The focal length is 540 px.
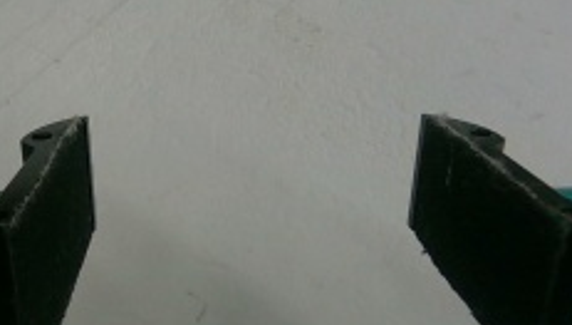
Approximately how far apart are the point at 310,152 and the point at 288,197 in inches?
0.73

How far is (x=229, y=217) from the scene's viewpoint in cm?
15.7

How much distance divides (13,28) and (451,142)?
16.6 cm

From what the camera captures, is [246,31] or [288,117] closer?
[288,117]

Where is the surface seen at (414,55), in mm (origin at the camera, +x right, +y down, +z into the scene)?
(46, -40, 207)

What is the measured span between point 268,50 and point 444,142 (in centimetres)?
11.5

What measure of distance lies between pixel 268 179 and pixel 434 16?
0.105 m

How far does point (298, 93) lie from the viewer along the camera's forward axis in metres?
0.188

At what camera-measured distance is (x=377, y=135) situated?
0.601ft

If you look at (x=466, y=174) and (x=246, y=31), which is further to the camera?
(x=246, y=31)

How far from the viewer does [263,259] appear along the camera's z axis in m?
0.152

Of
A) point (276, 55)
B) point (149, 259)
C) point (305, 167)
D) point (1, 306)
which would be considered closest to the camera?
point (1, 306)

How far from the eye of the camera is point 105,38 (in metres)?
0.191

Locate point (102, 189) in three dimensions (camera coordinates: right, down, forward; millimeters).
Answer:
(-55, 8, 156)

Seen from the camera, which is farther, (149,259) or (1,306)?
(149,259)

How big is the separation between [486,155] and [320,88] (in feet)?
0.359

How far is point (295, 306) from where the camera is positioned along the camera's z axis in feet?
0.478

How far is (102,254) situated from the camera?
0.144 meters

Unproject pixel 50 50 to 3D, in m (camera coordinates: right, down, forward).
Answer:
(-0.085, -0.040, 0.183)

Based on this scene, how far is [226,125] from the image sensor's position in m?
0.176

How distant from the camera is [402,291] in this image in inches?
6.02

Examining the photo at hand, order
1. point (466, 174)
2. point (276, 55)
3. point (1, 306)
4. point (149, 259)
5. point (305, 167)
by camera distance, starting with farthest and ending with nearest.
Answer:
point (276, 55), point (305, 167), point (149, 259), point (466, 174), point (1, 306)

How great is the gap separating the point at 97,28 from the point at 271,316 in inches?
4.83
